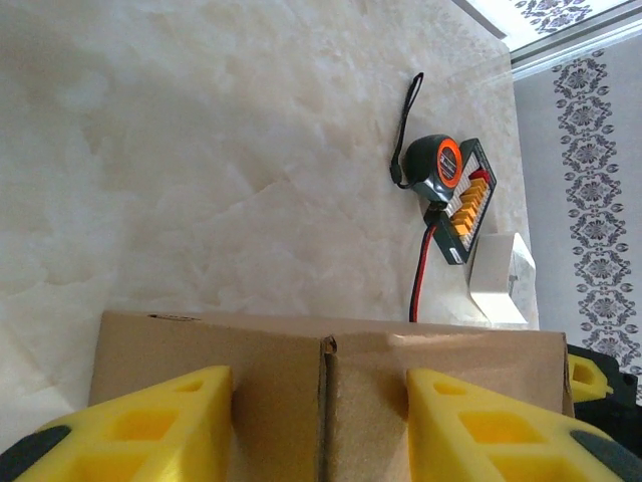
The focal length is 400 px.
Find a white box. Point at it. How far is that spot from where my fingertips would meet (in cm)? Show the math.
Where the fingertips would meet: at (317, 388), depth: about 9.4 cm
White box: at (503, 276), depth: about 42.3 cm
Forward = object depth - fingertip depth = 42.3 - 9.4 = 32.9 cm
Right of the fingertips: about 20.2 cm
Down from the fingertips: about 0.1 cm
Total distance = sqrt(forward^2 + right^2 + down^2) = sqrt(32.9^2 + 20.2^2 + 0.1^2) = 38.6 cm
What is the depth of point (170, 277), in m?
0.210
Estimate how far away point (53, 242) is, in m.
0.175
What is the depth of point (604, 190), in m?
0.591
